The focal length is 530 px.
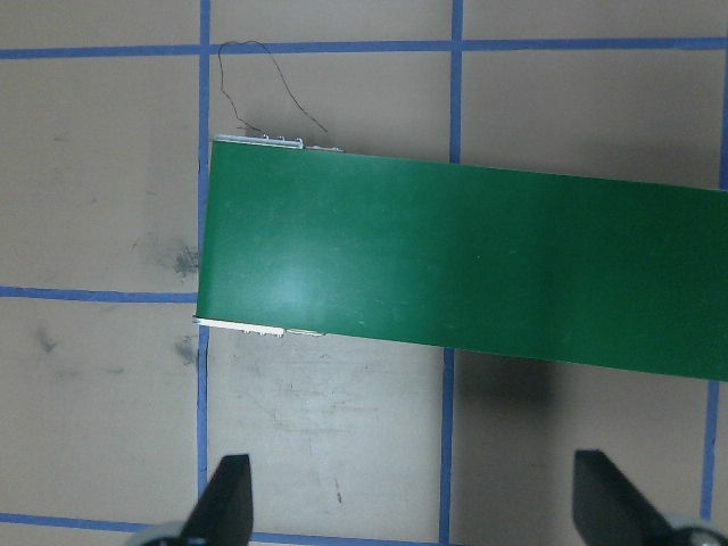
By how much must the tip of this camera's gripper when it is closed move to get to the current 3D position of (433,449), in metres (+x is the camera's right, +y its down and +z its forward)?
(0.051, 0.113, 0.346)

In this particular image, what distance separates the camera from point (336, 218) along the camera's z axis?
0.440 metres

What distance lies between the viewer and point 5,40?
52.7 cm

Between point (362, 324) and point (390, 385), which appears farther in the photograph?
point (390, 385)

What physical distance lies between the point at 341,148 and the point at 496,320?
0.711 ft

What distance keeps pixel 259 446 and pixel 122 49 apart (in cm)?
41.5

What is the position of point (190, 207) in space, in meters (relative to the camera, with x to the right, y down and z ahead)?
(-0.176, -0.064, 0.518)

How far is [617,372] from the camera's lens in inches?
19.25

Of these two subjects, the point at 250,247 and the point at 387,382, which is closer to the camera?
the point at 250,247

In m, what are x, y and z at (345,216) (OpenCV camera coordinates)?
(-0.020, -0.046, 0.439)

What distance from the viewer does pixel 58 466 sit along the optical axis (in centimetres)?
54.2

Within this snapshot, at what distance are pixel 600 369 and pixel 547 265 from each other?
0.437 ft

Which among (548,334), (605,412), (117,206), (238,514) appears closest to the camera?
(238,514)

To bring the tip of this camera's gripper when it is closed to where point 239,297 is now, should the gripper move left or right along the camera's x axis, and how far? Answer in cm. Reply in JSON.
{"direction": "left", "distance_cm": 12.2}

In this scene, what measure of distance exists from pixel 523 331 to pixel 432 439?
0.151 m

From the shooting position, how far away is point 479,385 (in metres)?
0.501

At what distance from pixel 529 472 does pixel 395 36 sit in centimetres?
43.1

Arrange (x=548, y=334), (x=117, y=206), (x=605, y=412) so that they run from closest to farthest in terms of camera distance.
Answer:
(x=548, y=334)
(x=605, y=412)
(x=117, y=206)

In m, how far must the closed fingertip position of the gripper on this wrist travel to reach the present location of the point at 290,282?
0.298

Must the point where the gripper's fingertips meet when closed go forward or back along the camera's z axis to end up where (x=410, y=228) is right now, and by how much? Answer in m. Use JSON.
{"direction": "forward", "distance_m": 0.276}

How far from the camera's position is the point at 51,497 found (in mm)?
544

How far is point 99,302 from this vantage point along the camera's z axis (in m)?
0.530

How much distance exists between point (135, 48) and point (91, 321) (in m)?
0.275

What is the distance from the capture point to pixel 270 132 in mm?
508

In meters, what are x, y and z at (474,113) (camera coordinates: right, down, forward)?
(0.099, -0.148, 0.491)

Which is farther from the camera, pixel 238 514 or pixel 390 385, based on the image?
pixel 390 385

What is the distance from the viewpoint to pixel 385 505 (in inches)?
20.20
